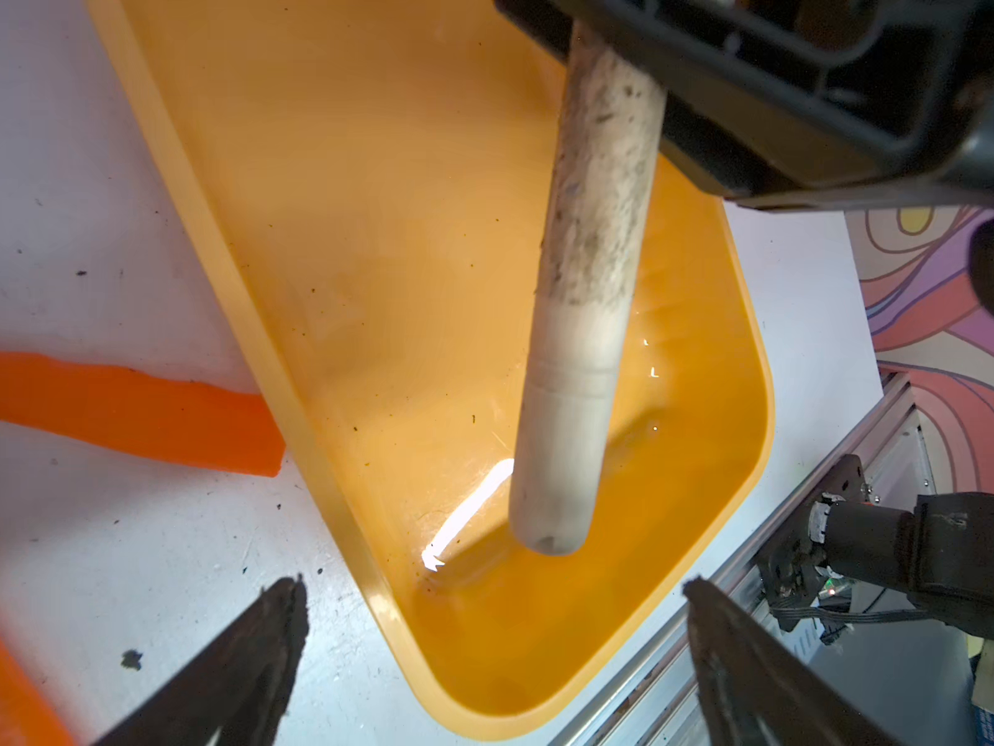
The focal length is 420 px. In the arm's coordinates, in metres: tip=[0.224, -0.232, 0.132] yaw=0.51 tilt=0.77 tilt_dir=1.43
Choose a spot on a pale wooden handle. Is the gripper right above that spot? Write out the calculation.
Pale wooden handle: at (588, 309)
Going straight down, the gripper lands at: (357, 509)
Gap right in the image ≈ 0.017 m
Gap up in the image ≈ 0.063 m
Image right, in the arm's axes = (cos(yaw), sin(yaw)) = (cos(0.51), sin(0.51)) = (0.873, 0.488)
Image up, in the arm's axes = (-sin(yaw), cos(yaw)) = (-0.488, 0.873)
Move = gap right × image right + gap up × image up = 0.017 × (0.873, 0.488) + 0.063 × (-0.488, 0.873) = (-0.016, 0.063) m
New position = tip + move = (0.224, -0.232) + (-0.016, 0.063) = (0.208, -0.169) m
Length of the move = √((-0.016)² + 0.063²) = 0.065 m
Lined up (within 0.02 m)? 0.065 ≥ 0.02, so no
